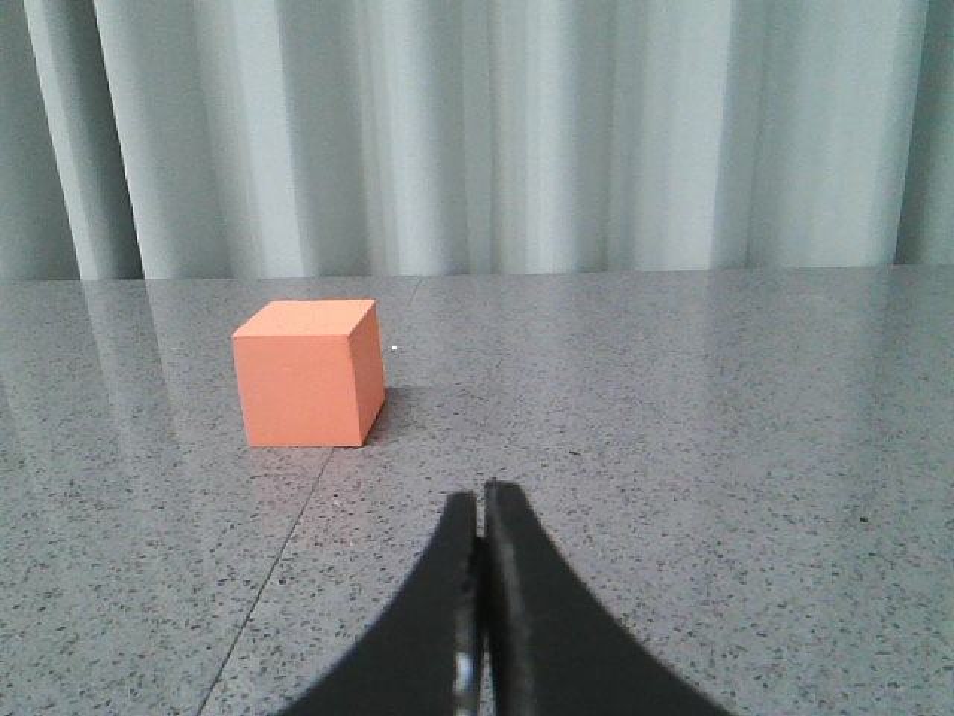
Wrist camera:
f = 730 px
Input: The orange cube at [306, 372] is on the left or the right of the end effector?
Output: Left
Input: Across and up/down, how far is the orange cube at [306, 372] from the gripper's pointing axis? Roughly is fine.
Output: Left: 0.09 meters, then down: 0.07 meters
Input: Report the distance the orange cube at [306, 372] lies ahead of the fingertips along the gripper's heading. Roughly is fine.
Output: 0.24 meters
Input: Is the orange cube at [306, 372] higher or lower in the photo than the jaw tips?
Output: Higher
